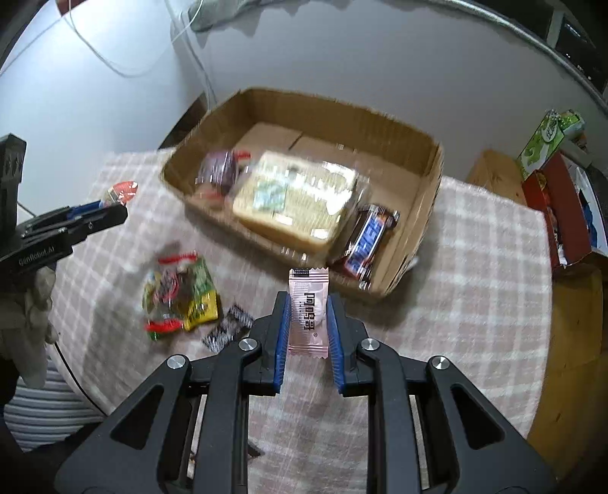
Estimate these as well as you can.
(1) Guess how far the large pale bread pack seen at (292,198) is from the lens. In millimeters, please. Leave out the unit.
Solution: 202
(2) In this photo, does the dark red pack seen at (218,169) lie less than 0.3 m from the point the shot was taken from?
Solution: Yes.
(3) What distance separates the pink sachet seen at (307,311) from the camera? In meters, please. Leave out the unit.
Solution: 0.106
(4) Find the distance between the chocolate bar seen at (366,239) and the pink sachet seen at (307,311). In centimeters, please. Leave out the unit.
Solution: 10.5
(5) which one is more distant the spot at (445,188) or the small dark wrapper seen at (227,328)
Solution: spot at (445,188)
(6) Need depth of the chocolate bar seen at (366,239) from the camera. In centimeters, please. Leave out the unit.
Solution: 19.2
